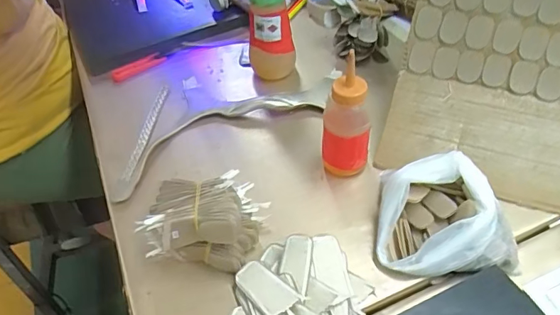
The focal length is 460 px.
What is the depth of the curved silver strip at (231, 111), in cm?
57.9
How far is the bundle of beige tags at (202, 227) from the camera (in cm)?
44.9
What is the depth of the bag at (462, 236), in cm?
44.6
